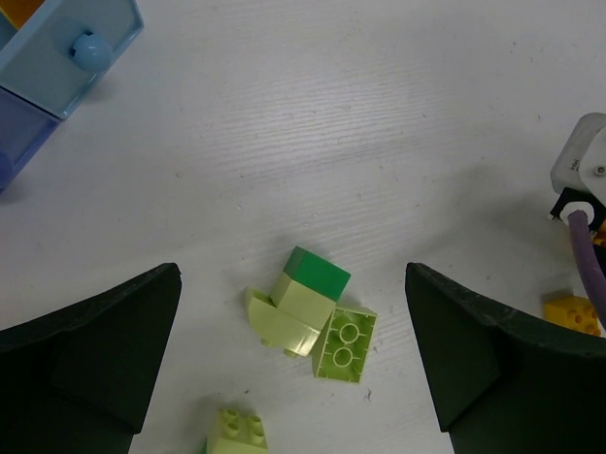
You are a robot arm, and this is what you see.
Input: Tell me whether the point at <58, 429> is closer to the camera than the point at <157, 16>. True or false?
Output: true
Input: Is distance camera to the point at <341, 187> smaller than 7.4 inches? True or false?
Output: false
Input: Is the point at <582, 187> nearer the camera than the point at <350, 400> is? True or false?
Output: true
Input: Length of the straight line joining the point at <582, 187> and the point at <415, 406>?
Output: around 7.4 inches
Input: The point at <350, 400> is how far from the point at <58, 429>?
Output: around 8.7 inches
